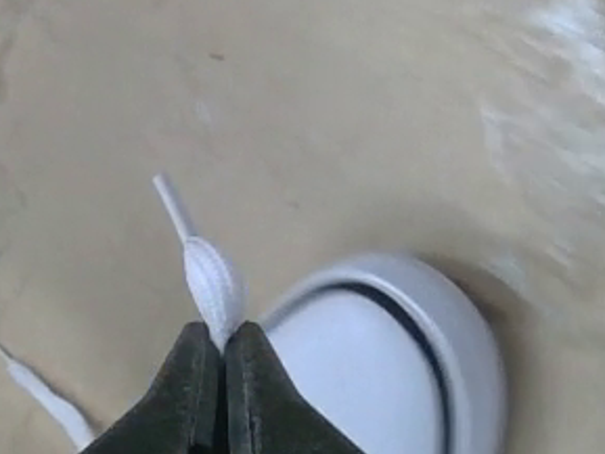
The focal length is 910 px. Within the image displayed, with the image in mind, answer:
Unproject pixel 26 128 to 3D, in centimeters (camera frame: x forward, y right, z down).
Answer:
(40.0, -12.4, -4.4)

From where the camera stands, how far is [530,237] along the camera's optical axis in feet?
0.877

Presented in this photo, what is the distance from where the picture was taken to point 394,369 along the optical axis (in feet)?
0.841

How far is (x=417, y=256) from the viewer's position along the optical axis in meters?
0.289

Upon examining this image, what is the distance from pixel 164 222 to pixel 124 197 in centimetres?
2.4

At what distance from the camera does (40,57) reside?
1.275 feet

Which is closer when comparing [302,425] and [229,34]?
[302,425]

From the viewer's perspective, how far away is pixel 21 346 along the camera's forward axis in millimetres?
416

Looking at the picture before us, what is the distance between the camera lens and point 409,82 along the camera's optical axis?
11.24 inches

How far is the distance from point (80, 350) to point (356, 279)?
0.565 feet

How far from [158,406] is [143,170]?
0.863 feet

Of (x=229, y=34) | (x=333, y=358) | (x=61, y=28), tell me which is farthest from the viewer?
(x=61, y=28)

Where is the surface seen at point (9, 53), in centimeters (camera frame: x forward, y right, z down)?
(40.2, -13.2, -7.8)

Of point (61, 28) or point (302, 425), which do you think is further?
point (61, 28)

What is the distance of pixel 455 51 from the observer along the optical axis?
276mm

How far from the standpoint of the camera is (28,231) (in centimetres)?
40.5

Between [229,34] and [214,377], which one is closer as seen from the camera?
[214,377]

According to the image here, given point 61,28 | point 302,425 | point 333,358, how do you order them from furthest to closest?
point 61,28 > point 333,358 > point 302,425

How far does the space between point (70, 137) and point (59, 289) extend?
68 mm

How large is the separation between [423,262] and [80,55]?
176mm

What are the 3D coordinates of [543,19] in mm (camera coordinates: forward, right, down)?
(260, 66, -58)

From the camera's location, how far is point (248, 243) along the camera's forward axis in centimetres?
33.0

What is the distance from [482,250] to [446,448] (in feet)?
0.197
